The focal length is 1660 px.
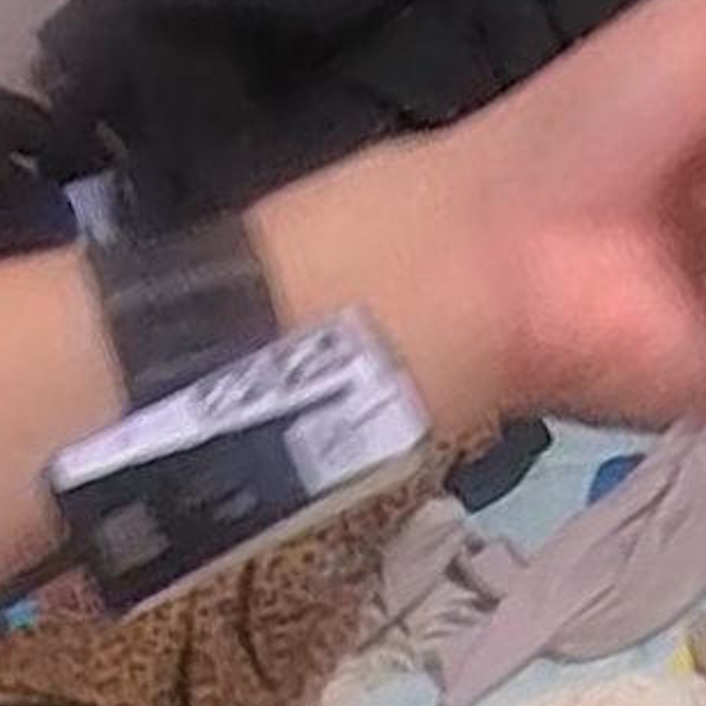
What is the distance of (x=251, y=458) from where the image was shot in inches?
11.46

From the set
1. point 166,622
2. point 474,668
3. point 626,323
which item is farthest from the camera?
point 474,668

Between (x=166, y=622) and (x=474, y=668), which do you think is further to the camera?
(x=474, y=668)

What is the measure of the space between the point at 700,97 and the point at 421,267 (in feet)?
0.204

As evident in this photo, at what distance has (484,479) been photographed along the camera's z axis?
1150mm

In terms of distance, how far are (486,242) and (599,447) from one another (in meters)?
0.858

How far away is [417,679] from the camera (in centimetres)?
104.2

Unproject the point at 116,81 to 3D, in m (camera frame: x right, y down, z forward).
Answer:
(-0.162, -0.184, 1.139)

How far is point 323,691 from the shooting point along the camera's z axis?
3.211 ft

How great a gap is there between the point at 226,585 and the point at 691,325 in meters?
0.632

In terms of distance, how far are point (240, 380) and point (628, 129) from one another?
9.9cm

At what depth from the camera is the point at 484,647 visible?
1056mm

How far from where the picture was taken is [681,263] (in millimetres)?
335

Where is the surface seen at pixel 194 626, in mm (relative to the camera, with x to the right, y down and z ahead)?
(-89, 154, 925)

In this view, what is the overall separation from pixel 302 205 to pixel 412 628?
750mm

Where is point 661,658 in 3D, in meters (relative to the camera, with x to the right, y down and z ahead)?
(0.195, 0.195, 1.070)

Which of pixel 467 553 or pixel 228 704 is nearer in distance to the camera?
pixel 228 704

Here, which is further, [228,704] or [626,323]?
[228,704]

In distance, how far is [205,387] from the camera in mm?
296

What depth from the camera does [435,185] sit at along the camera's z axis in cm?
33.7

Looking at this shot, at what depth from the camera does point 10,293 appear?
0.333 m

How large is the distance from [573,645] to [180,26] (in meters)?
0.489

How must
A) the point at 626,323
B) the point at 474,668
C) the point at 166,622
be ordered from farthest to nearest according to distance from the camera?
the point at 474,668 > the point at 166,622 > the point at 626,323
